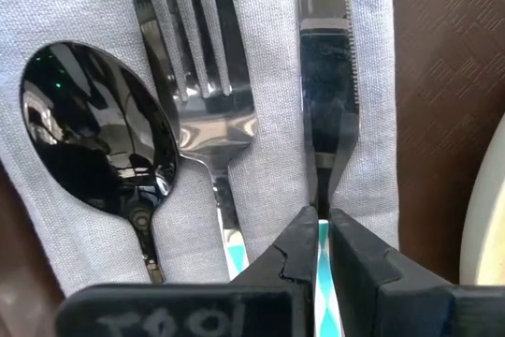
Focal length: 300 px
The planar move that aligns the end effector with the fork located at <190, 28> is 4.0 cm to the left and 6.4 cm up.
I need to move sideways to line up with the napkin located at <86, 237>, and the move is 7.8 cm to the left.
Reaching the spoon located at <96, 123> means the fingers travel 6.4 cm to the left, 4.0 cm up and 1.6 cm back.
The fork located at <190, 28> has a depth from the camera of 8.2 cm.
